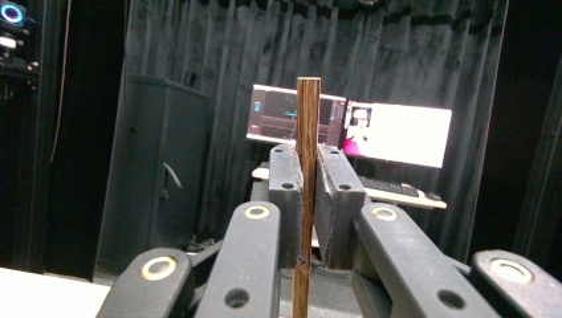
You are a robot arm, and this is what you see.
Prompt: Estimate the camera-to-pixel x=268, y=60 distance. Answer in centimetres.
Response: That's 205 centimetres.

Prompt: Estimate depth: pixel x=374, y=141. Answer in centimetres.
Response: Close to 179 centimetres.

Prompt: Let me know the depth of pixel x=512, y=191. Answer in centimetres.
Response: Maybe 108 centimetres.

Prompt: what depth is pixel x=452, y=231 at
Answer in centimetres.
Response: 202 centimetres or so.

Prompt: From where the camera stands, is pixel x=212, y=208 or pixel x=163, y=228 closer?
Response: Pixel x=163, y=228 is in front.

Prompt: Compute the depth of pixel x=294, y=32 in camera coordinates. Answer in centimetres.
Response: Depth: 203 centimetres.

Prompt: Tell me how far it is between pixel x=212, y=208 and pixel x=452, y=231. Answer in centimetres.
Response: Best guess: 174 centimetres.

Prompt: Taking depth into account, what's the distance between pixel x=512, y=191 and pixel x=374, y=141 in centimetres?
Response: Around 80 centimetres, point to point.

